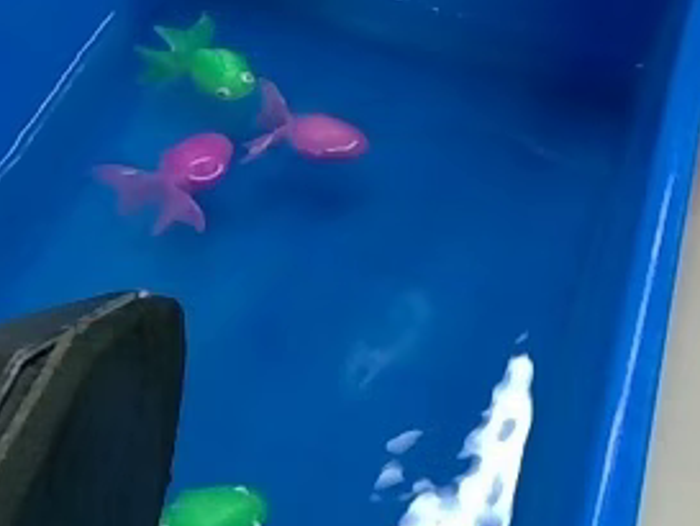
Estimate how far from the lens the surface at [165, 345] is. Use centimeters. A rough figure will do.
9 cm.
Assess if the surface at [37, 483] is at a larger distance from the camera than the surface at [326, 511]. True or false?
False.
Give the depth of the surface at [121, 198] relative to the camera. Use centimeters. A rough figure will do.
30 cm.
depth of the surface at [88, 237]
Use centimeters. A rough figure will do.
29 cm.
